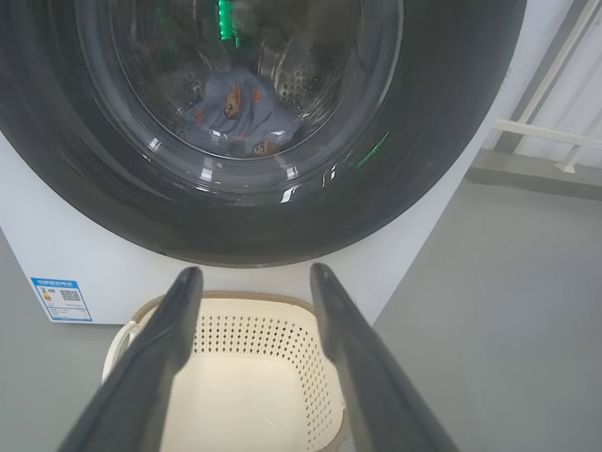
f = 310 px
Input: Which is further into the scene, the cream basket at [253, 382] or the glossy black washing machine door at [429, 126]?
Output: The cream basket.
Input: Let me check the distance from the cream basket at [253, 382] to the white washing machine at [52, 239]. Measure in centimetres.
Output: 36.8 cm.
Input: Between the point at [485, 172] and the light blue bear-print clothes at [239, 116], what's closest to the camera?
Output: The light blue bear-print clothes at [239, 116].
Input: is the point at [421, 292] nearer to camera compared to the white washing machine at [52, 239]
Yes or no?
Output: No.
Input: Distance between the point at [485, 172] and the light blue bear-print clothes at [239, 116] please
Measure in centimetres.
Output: 122.6 cm.
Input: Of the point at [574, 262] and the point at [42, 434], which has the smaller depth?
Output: The point at [42, 434].
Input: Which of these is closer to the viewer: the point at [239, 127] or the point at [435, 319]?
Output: The point at [239, 127].
